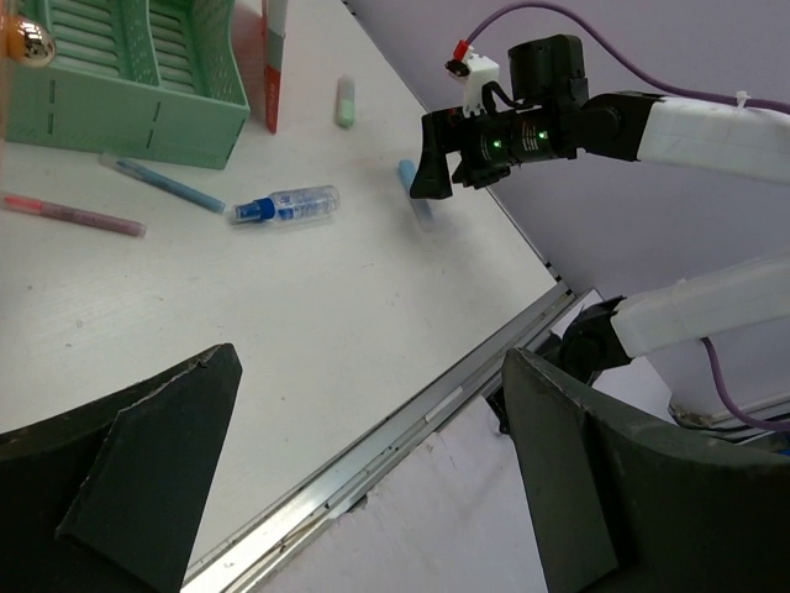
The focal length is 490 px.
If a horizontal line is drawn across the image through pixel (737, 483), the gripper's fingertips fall above it.
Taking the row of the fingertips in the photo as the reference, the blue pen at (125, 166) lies above it.
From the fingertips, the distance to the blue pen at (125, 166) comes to 16.7 in.
